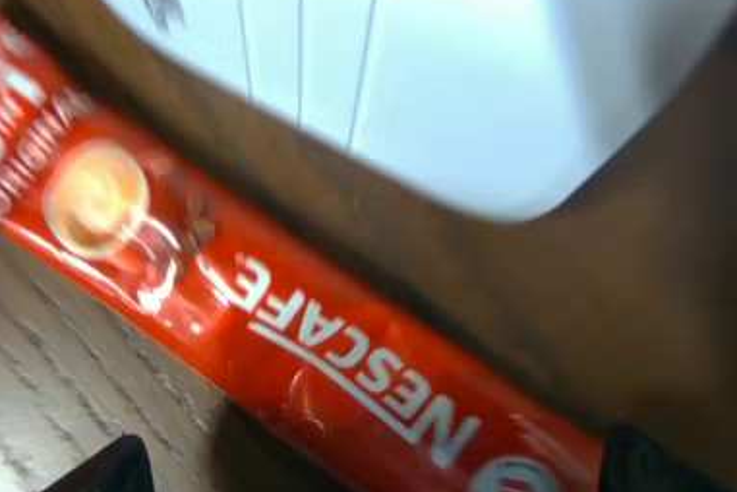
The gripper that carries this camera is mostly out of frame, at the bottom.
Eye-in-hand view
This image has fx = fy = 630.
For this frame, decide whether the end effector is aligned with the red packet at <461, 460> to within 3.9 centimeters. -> Yes
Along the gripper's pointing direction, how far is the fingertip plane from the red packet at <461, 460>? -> Approx. 0.008 meters
